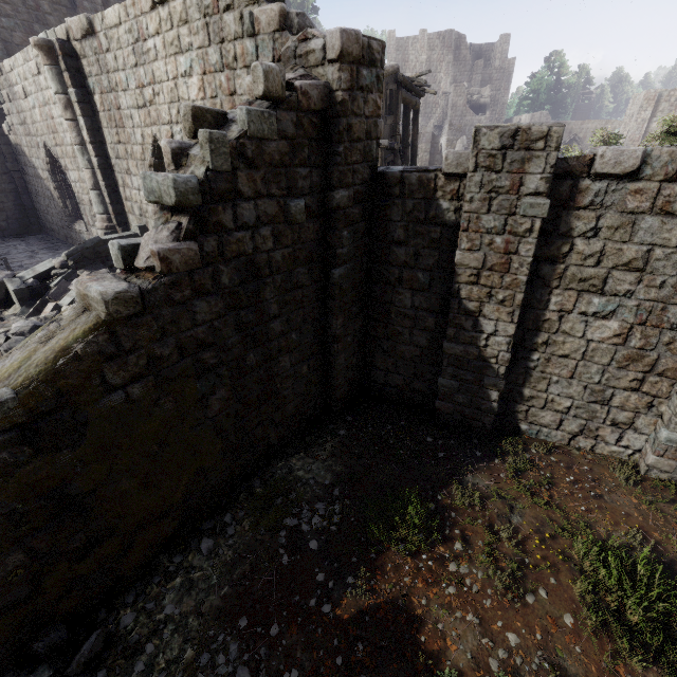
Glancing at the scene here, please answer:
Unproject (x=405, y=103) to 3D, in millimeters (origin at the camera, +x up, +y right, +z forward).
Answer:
(11983, 3420, 17234)

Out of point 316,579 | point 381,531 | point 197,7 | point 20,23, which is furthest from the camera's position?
point 20,23

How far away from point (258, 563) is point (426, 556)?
2779 millimetres

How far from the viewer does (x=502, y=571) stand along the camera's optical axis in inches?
214

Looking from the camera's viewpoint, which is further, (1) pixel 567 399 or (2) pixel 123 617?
(1) pixel 567 399

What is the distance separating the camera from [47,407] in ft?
12.3

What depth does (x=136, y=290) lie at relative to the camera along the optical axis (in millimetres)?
4117

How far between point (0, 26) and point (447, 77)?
60646 millimetres

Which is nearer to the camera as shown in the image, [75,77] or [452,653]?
[452,653]

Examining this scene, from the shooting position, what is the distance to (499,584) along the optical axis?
5145 millimetres

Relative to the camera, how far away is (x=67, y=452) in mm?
4012

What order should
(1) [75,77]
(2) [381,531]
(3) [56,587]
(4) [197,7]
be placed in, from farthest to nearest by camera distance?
1. (1) [75,77]
2. (4) [197,7]
3. (2) [381,531]
4. (3) [56,587]

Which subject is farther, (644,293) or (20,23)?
(20,23)

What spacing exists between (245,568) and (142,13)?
11.5 metres

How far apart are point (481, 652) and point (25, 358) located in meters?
6.73

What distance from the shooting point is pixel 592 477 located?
23.1 ft

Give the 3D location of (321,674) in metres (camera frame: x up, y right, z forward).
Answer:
(-4.33, -0.22, 4.36)

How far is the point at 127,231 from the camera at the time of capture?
12188 millimetres

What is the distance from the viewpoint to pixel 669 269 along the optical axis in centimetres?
568

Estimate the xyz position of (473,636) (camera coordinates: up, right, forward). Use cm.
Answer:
(-413, 187, 470)

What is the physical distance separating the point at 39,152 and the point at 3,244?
4.96m

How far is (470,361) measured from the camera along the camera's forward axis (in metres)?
7.42

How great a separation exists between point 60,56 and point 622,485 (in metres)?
17.7
